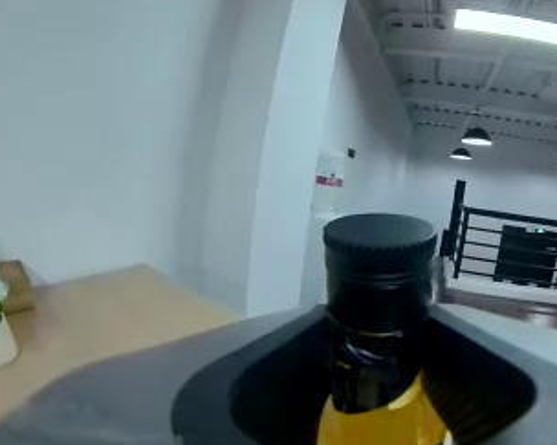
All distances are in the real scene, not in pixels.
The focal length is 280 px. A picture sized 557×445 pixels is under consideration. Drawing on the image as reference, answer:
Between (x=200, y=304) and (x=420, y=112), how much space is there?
15.596ft

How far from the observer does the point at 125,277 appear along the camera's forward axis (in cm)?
89.3

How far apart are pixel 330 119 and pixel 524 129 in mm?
4002

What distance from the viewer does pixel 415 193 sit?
4508mm

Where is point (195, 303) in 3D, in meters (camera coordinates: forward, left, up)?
(0.817, 0.238, -0.228)

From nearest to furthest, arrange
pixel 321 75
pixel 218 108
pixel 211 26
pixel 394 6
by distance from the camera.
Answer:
pixel 211 26 → pixel 218 108 → pixel 321 75 → pixel 394 6

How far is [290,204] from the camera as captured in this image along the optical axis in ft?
4.446

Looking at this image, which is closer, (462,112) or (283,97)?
(283,97)

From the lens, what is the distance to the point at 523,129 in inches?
130.85

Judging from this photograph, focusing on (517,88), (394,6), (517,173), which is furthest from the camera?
(517,173)

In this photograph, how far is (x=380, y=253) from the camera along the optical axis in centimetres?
7.4

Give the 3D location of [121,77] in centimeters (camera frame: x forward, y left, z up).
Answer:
(77.1, 50.6, 40.9)

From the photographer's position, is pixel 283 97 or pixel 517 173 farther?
pixel 517 173

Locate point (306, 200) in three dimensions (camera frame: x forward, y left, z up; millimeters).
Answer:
(1495, -149, 116)

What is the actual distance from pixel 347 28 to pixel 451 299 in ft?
9.522

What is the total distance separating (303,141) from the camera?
1.324 meters

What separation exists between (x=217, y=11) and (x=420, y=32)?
2592mm

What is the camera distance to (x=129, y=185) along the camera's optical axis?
91.8 centimetres

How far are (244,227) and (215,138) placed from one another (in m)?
0.403

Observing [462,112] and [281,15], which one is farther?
[462,112]

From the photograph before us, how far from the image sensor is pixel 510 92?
3.008 meters

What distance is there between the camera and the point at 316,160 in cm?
148.1

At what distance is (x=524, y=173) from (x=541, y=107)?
130.9cm
